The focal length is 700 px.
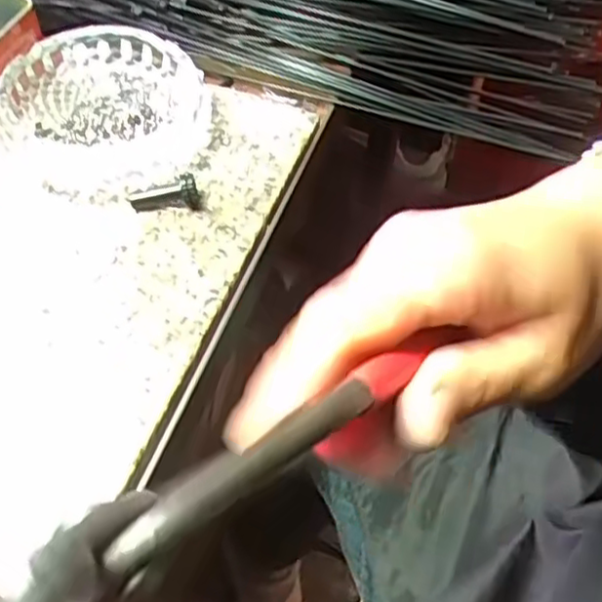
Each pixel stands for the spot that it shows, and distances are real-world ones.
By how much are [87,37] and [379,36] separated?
0.649ft

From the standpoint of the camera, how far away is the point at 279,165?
0.427 m

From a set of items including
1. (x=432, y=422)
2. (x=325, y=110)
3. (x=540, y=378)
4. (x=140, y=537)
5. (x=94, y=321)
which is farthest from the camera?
(x=325, y=110)

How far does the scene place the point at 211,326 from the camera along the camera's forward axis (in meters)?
0.362

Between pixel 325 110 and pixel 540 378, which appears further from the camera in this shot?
pixel 325 110

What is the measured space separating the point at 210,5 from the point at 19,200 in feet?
0.701

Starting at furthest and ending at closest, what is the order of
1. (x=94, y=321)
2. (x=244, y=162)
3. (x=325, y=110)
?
(x=325, y=110) → (x=244, y=162) → (x=94, y=321)

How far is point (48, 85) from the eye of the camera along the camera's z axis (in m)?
0.437

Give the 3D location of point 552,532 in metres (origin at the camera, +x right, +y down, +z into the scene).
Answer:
(0.140, 0.129, 0.392)

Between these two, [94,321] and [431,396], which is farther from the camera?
[94,321]

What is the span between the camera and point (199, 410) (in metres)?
0.355

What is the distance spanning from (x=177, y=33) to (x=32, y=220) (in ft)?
0.598

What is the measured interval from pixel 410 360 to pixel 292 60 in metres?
0.350

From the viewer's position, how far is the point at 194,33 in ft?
1.616

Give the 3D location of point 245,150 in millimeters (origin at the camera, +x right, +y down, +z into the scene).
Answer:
(-35, -94, 436)

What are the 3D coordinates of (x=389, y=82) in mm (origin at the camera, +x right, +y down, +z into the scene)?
(60, -147, 468)

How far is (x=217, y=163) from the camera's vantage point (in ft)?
1.402

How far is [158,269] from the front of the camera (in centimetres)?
37.9

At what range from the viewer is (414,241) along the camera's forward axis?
205 mm

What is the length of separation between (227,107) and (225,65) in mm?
56

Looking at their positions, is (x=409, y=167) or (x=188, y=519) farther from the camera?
(x=409, y=167)

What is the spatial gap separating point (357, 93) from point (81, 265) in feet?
0.710

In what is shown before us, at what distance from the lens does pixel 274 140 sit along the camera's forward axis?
17.39 inches
